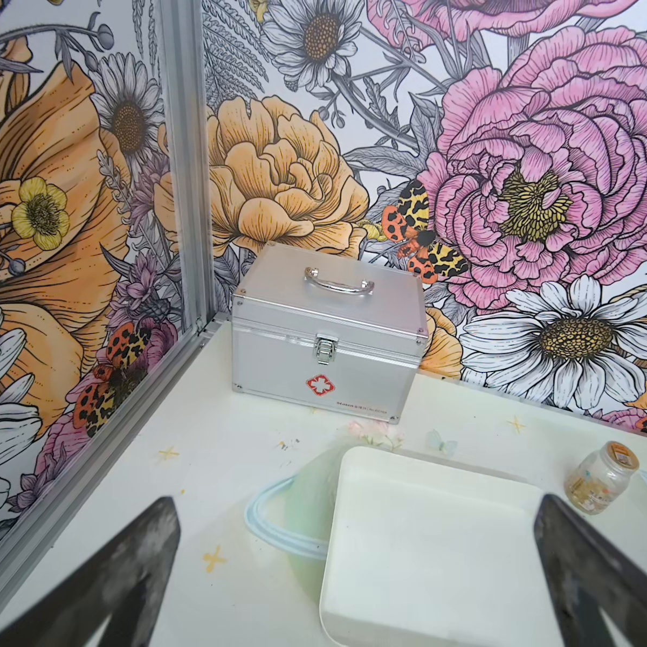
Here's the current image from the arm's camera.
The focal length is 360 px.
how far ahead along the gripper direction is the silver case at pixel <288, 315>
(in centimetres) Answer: That'd be 34.6 centimetres.
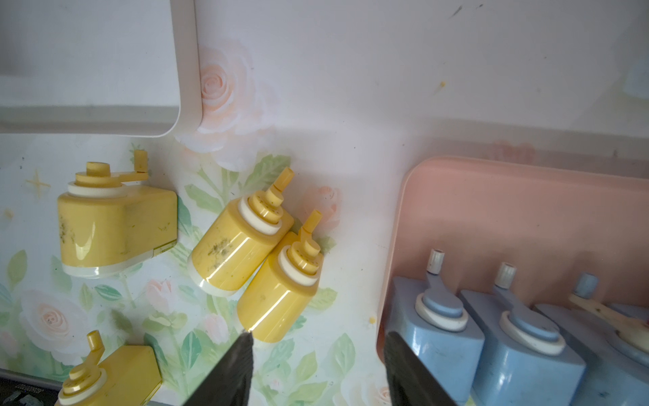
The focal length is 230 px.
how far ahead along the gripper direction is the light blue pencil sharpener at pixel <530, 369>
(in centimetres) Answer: That'd be 3.1 centimetres.
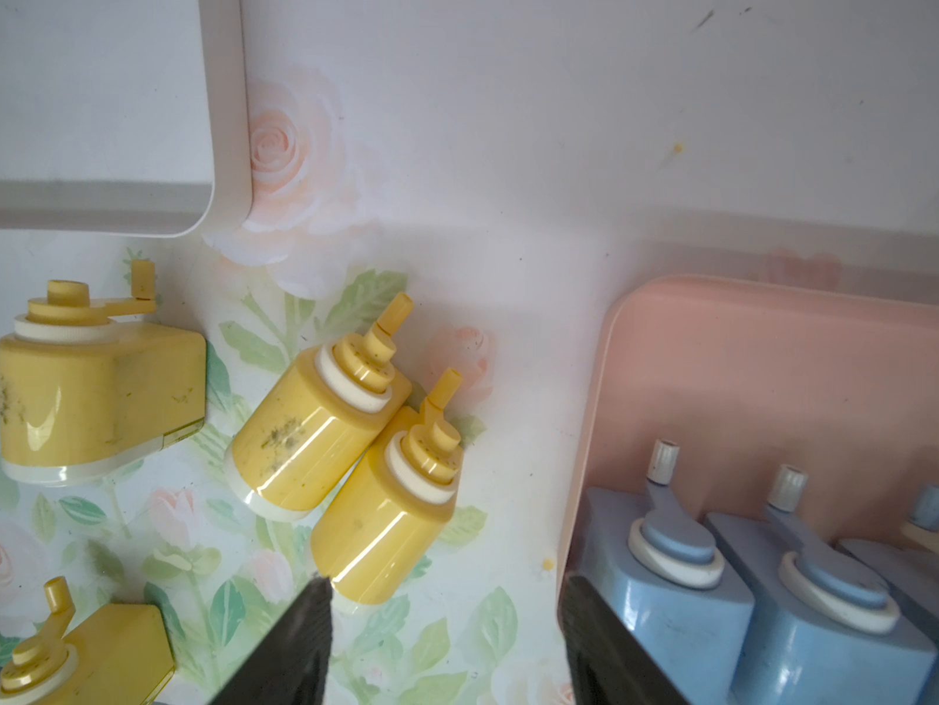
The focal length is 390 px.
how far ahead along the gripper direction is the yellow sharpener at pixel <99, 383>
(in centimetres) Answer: That'd be 9.4 centimetres.
